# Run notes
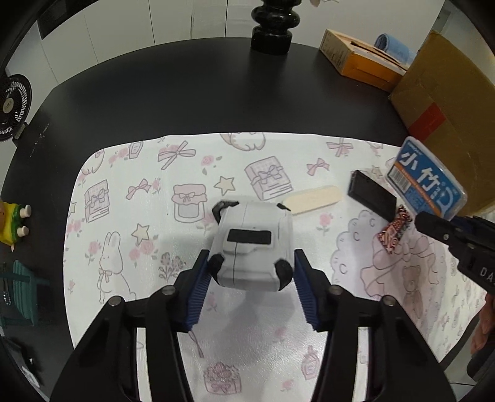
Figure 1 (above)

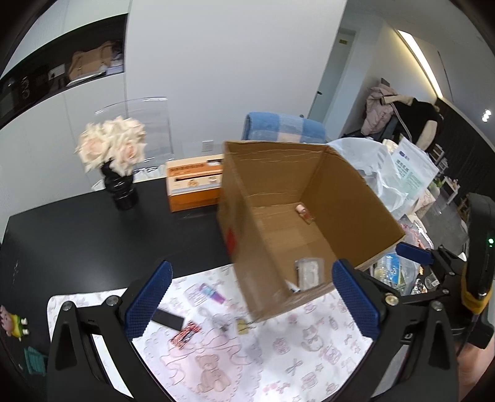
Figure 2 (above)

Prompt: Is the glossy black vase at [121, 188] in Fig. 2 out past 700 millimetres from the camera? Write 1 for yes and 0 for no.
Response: 0

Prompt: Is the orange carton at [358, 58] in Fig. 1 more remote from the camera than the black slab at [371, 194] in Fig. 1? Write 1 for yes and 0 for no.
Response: 1

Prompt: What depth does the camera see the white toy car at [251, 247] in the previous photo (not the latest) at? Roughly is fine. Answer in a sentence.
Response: The depth of the white toy car at [251, 247] in the previous photo (not the latest) is 96 millimetres.

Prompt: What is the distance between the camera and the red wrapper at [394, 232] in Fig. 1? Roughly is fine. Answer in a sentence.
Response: The estimated depth of the red wrapper at [394, 232] in Fig. 1 from the camera is 162 millimetres.

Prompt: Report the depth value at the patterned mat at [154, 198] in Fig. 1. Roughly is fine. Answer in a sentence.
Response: The camera sees the patterned mat at [154, 198] in Fig. 1 at a depth of 157 millimetres.

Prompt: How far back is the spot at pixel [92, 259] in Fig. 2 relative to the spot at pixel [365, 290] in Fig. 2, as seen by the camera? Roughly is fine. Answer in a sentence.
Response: Behind the spot at pixel [365, 290] in Fig. 2, at a greater camera distance, sits the spot at pixel [92, 259] in Fig. 2, by 252 millimetres.

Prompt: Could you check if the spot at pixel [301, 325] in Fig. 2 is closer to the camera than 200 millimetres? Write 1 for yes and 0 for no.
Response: 0

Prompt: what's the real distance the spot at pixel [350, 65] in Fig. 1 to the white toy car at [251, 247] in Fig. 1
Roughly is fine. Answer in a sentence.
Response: The vector from the spot at pixel [350, 65] in Fig. 1 to the white toy car at [251, 247] in Fig. 1 has a length of 379 millimetres.

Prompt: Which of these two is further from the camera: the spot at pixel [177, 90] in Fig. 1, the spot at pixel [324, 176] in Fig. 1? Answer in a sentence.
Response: Between the spot at pixel [324, 176] in Fig. 1 and the spot at pixel [177, 90] in Fig. 1, the one that lies farther from the camera is the spot at pixel [177, 90] in Fig. 1.

